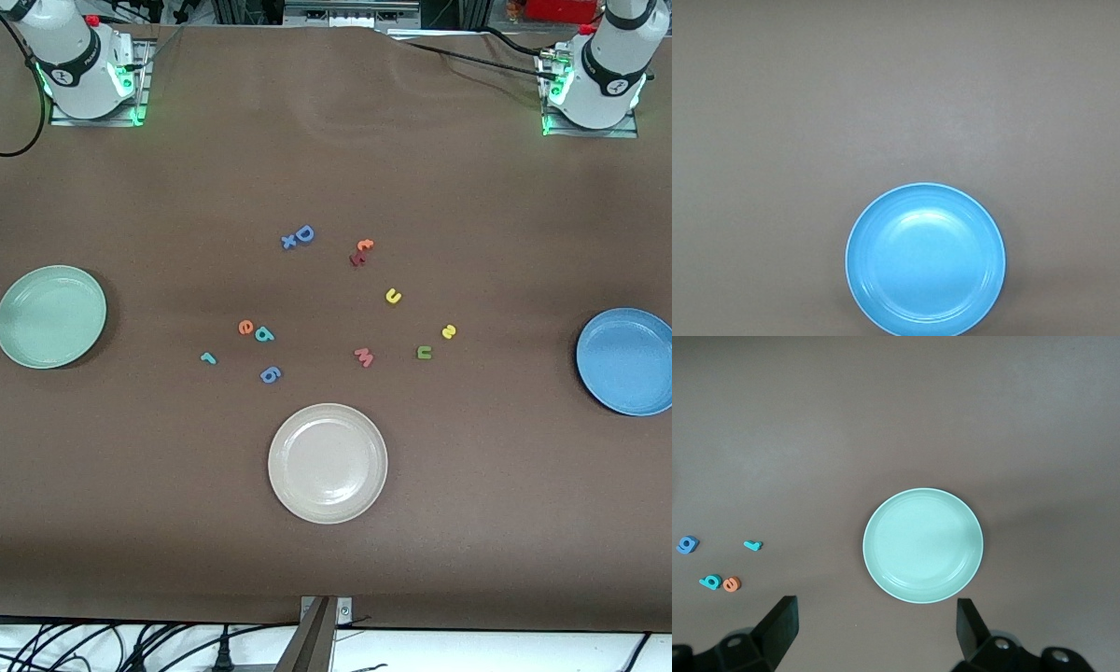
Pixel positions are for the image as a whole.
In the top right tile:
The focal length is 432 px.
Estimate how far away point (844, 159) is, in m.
0.546
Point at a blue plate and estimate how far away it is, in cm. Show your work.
Location: (925, 262)
Endpoints: (845, 262), (1005, 262)
Span in pixels = 1005 - 845 = 160 px
Real span: about 19.8 cm
Distance = focal length * real span / span in pixels = 432 * 19.8 / 160 = 53.5 cm
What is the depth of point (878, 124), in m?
0.543
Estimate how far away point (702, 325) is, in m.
0.561
